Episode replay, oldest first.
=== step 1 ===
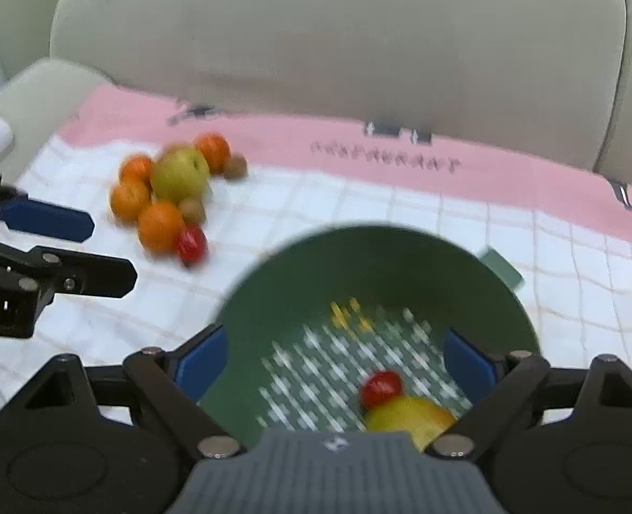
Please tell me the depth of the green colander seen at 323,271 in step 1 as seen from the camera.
10.9 inches.
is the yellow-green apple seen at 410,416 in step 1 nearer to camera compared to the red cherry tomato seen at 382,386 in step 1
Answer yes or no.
Yes.
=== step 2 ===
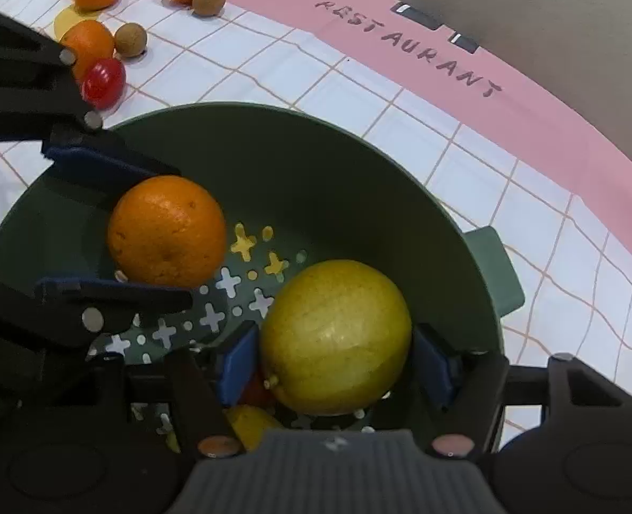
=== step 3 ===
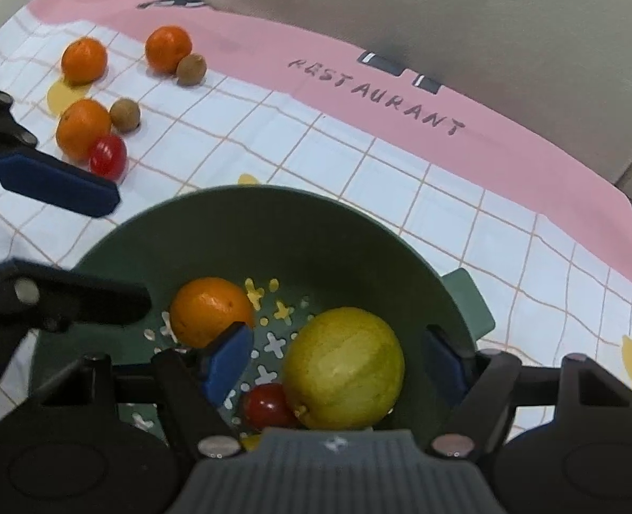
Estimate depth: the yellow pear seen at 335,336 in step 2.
4.9 inches.
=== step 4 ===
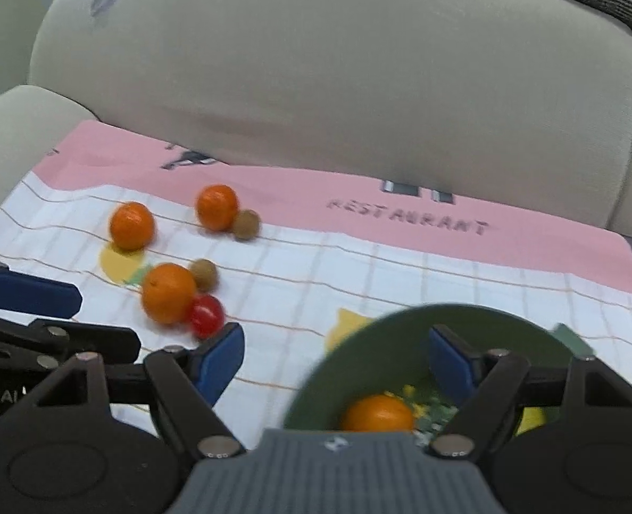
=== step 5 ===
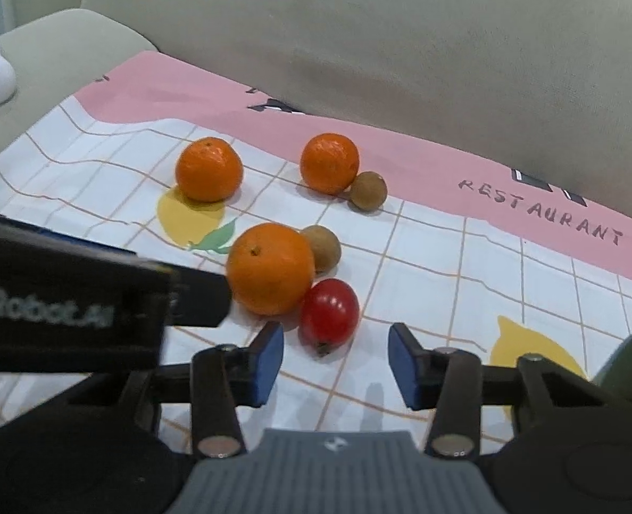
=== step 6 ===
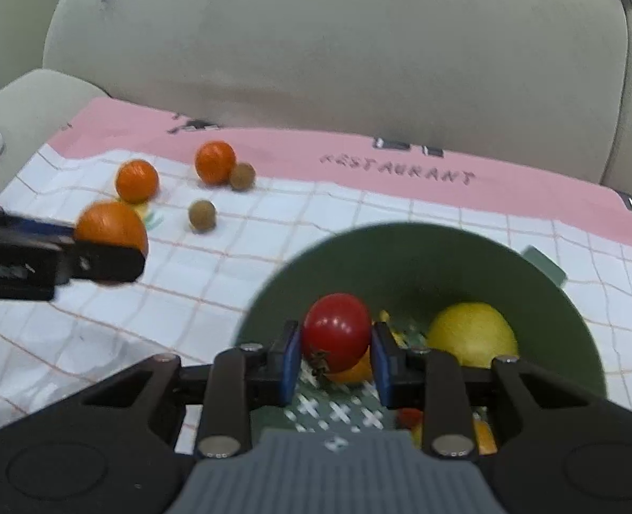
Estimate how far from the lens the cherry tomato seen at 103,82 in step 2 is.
8.3 inches.
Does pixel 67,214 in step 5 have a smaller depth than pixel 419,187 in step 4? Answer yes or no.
Yes.
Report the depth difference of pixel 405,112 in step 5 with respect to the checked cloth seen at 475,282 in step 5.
5.6 inches.
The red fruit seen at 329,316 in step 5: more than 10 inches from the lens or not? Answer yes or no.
No.
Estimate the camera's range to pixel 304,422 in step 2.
7.0 inches.
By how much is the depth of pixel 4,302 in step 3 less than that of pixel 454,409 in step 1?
7.2 inches.
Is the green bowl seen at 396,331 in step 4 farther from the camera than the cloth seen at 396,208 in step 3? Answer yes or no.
No.
